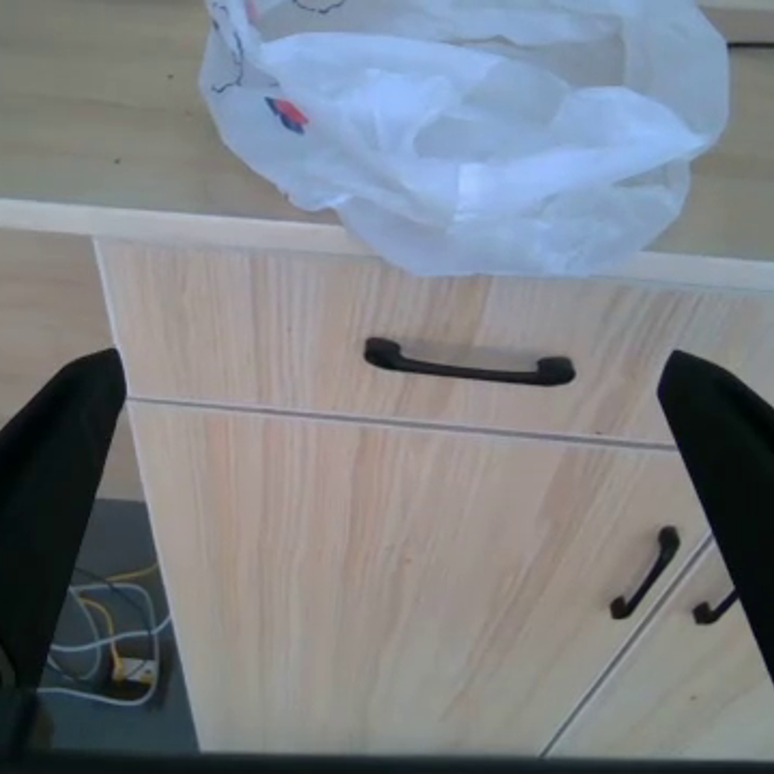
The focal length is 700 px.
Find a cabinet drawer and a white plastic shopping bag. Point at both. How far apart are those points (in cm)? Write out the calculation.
Cabinet drawer: at (304, 321), depth ≈ 42.1 cm
White plastic shopping bag: at (474, 108), depth ≈ 30.3 cm
Difference in the image plane ≈ 11.3 cm
Depth difference = 42.1 − 30.3 = 11.8 cm
Distance = √(difference in the image plane² + depth difference²) = √(11.3² + 11.8²) = 16.3 cm
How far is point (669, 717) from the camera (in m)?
0.776
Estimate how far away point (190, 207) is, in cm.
38.2
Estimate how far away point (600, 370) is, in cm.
43.4
